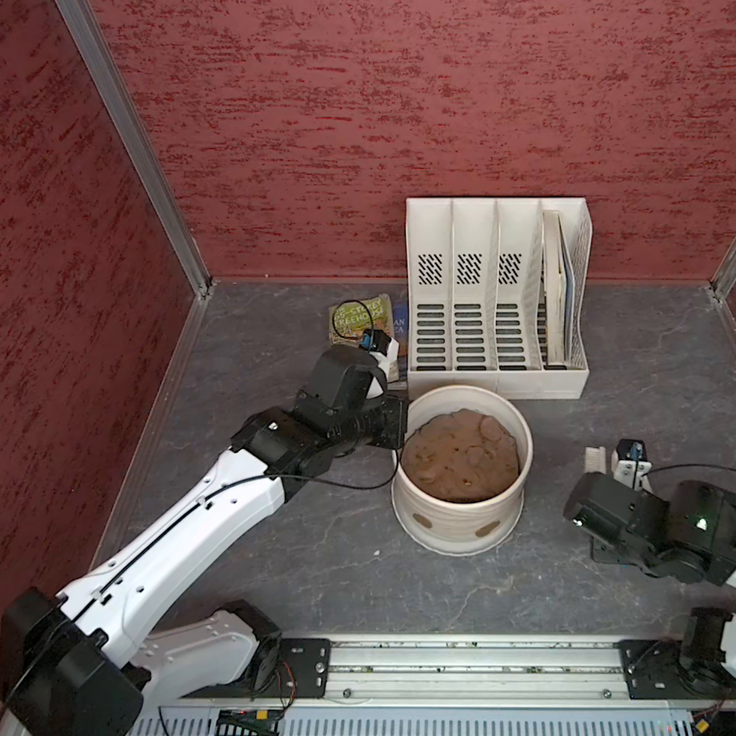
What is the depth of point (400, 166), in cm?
103.7
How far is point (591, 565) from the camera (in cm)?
85.1
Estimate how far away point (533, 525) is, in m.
0.891
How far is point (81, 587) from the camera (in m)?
0.418
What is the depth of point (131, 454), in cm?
101.2
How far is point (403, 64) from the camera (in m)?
0.888
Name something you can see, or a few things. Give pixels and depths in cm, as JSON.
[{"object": "aluminium mounting rail", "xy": [373, 679], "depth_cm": 75.3}, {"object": "white file organizer rack", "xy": [499, 290], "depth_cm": 116.4}, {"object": "books in organizer", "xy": [559, 281], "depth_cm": 91.8}]
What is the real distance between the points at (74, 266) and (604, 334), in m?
0.966
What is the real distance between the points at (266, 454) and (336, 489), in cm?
42.9
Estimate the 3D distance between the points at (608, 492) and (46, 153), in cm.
87.5
